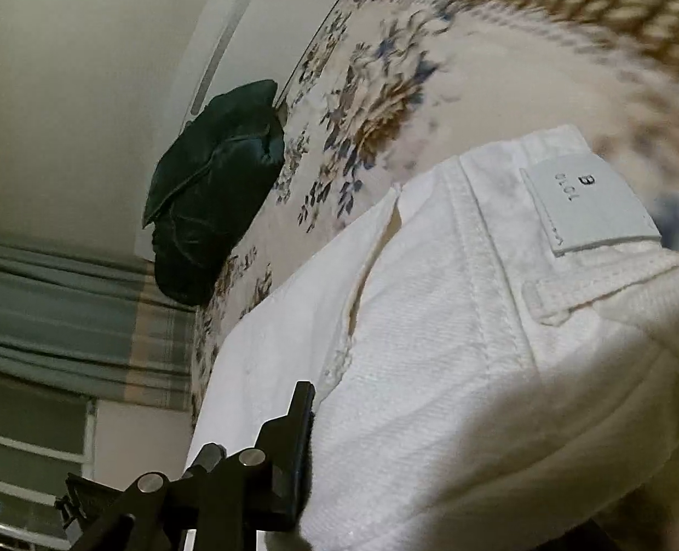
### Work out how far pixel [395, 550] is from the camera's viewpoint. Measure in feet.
About 0.2 feet.

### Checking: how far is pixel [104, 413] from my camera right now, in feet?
About 4.9 feet.

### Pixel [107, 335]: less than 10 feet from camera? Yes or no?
Yes.

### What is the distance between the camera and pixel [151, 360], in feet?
About 5.7 feet.

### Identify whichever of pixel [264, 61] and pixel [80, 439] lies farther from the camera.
Pixel [80, 439].

